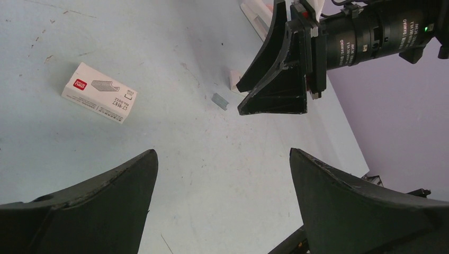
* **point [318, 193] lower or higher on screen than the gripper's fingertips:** Lower.
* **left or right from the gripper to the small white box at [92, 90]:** Left.
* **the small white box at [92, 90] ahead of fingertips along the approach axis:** 7 centimeters.
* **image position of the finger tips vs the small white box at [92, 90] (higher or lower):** Lower.
